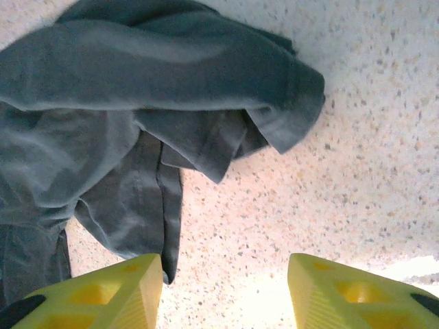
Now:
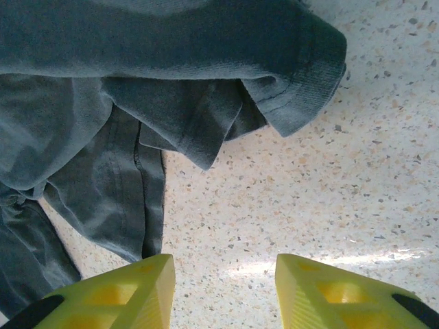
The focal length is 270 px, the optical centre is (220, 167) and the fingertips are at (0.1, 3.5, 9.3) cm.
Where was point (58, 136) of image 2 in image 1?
[92, 158]
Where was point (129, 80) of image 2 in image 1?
[156, 111]
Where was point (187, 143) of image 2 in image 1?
[202, 160]
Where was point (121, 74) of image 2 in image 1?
[151, 106]
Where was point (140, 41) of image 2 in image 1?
[166, 82]
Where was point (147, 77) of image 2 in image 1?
[172, 108]
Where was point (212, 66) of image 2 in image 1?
[223, 99]
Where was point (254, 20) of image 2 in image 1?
[253, 66]
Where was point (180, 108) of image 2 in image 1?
[197, 133]
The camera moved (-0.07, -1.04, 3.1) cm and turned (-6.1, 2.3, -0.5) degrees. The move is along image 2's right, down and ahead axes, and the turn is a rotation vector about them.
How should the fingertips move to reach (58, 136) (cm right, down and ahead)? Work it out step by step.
Match in image 1: (92, 158)
Lens distortion: small, but there's too little parallax to triangulate reliably
Depth by eye: about 20.6 cm
Right of the camera = (x - centre x) * depth / focal length = (58 - 220) * 20.6 / 270 = -12.4 cm
Down from the camera = (y - centre y) * depth / focal length = (136 - 167) * 20.6 / 270 = -2.4 cm
Offset = (right, down, depth) - fingertips = (-12.4, -2.4, 20.6) - (0.1, 3.5, 9.3) = (-12.5, -5.9, 11.3) cm
Would the fingertips close on that exact spot? no
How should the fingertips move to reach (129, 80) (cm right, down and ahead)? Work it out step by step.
Match in image 1: (156, 111)
Lens distortion: small, but there's too little parallax to triangulate reliably
Depth by eye: about 14.4 cm
Right of the camera = (x - centre x) * depth / focal length = (129 - 220) * 14.4 / 270 = -4.9 cm
Down from the camera = (y - centre y) * depth / focal length = (80 - 167) * 14.4 / 270 = -4.6 cm
Offset = (right, down, depth) - fingertips = (-4.9, -4.6, 14.4) - (0.1, 3.5, 9.3) = (-5.0, -8.1, 5.1) cm
Would the fingertips close on that exact spot? no
